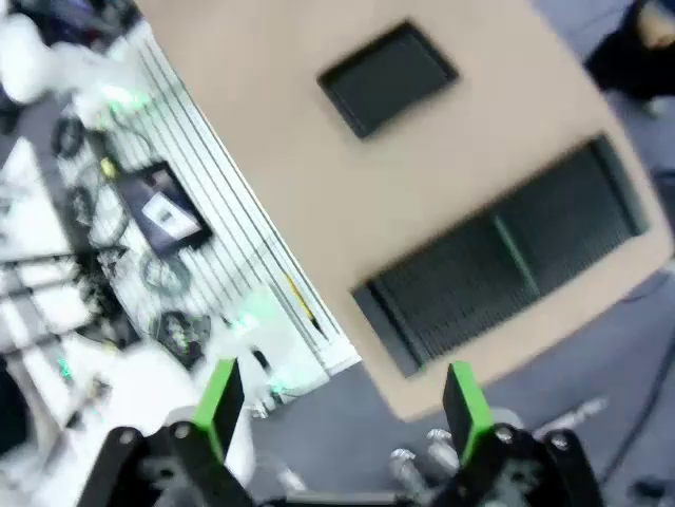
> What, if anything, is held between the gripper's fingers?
Nothing
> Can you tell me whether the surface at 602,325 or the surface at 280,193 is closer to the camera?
surface at 280,193
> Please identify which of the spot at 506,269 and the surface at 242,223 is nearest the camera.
spot at 506,269
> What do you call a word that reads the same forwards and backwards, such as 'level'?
A palindrome
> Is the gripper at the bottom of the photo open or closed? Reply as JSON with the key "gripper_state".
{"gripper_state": "open"}
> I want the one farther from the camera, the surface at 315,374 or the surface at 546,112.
surface at 315,374
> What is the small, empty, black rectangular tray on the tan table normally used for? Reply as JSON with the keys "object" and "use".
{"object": "black tray", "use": "holding or carrying small items"}
